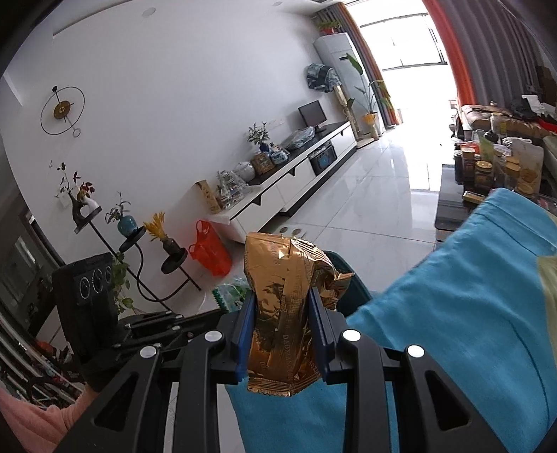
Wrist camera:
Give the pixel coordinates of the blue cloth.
column 455, row 334
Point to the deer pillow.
not found
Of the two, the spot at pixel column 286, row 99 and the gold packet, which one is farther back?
the spot at pixel column 286, row 99
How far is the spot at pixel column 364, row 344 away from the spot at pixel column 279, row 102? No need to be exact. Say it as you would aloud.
eight feet
